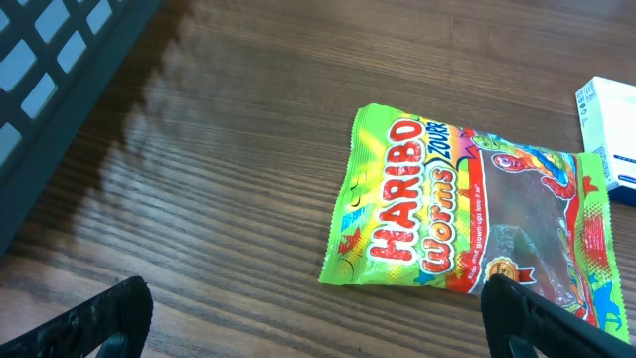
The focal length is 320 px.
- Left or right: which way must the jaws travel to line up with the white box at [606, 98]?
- right
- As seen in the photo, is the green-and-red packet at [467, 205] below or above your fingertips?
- above
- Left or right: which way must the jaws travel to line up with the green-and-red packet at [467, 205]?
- right
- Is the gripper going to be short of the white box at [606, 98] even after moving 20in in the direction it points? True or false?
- false
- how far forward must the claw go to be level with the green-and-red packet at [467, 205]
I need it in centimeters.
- approx. 8.9cm
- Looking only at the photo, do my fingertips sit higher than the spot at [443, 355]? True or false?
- true
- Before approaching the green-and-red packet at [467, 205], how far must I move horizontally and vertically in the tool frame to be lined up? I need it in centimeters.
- right by 8.6cm and down by 2.2cm
